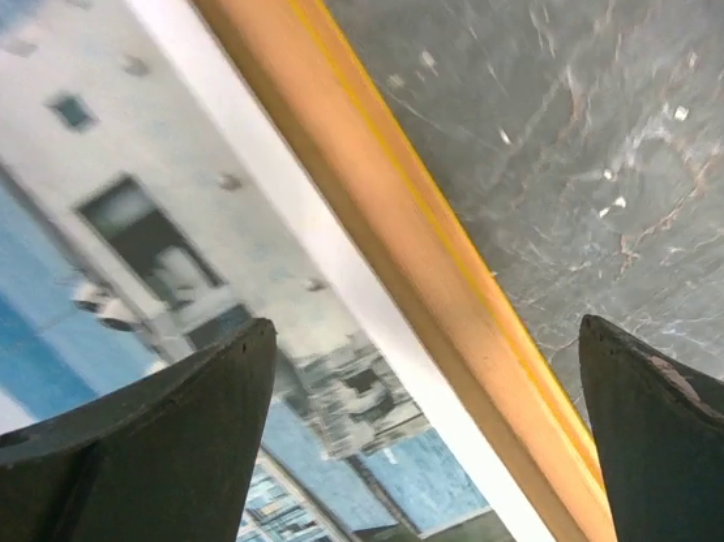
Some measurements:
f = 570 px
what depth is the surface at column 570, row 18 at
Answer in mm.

149 mm from the camera.

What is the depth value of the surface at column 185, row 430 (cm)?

Looks like 9.8 cm.

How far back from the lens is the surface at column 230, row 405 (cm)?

The depth is 11.9 cm.

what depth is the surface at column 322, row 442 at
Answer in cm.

About 21.5 cm.

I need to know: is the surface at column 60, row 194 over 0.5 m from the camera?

No.

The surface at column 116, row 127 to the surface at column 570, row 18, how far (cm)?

13.4 cm or so.

